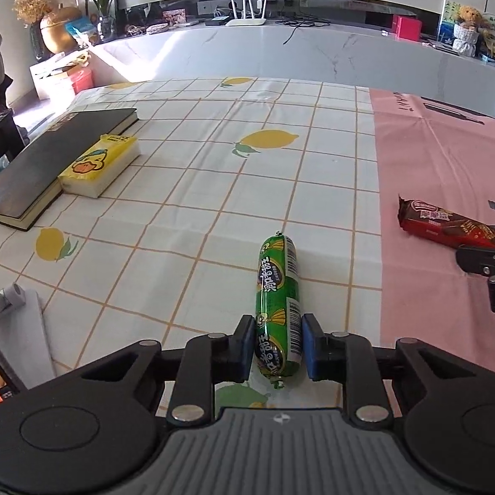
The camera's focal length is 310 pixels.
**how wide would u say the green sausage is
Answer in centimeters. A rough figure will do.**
2

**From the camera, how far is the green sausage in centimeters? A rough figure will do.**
15

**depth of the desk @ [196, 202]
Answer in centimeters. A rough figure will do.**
24

